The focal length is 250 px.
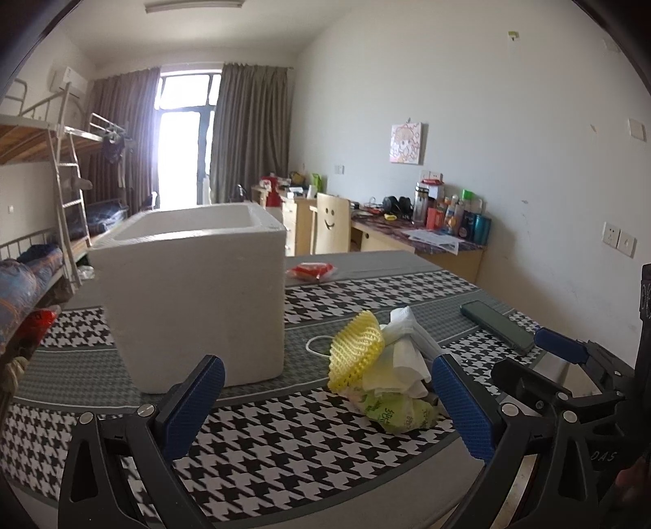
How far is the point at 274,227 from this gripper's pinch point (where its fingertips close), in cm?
11.5

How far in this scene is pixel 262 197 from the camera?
111.52 inches

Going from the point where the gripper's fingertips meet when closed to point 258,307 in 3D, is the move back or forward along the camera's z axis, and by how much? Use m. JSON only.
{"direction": "forward", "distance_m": 0.077}

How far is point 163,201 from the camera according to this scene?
9.935 ft

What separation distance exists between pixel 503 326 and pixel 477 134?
1.183 meters

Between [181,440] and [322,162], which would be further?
[322,162]

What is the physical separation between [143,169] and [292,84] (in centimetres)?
258.5

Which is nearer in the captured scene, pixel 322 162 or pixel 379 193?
pixel 379 193

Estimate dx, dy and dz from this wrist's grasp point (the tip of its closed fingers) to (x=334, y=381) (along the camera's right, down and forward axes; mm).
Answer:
(7, 53, 84)

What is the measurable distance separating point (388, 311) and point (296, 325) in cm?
15.8

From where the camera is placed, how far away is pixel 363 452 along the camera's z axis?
18.1 cm

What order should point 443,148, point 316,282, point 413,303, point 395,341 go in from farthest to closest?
point 443,148, point 316,282, point 413,303, point 395,341

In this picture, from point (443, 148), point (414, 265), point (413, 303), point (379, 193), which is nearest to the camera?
point (413, 303)

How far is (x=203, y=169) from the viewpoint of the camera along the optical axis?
3132 millimetres

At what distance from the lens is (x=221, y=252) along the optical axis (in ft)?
0.571

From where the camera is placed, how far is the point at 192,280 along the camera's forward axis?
172mm

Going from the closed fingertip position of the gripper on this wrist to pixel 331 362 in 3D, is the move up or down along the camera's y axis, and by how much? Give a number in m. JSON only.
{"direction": "down", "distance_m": 0.042}

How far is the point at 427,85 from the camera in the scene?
3.809 feet

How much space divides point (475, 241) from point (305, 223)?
4.127 feet

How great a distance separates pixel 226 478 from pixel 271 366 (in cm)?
12.5

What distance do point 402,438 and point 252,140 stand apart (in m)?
3.905

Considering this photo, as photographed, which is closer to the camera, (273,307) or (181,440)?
(181,440)

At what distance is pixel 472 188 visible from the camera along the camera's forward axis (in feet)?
3.655

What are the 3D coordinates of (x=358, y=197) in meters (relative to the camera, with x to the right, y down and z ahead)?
(0.268, -0.745, 2.064)

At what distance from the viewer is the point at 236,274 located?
187 mm

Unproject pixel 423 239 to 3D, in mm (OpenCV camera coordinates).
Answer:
(395, -183, 968)

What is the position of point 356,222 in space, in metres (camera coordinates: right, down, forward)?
(0.134, -0.285, 1.147)
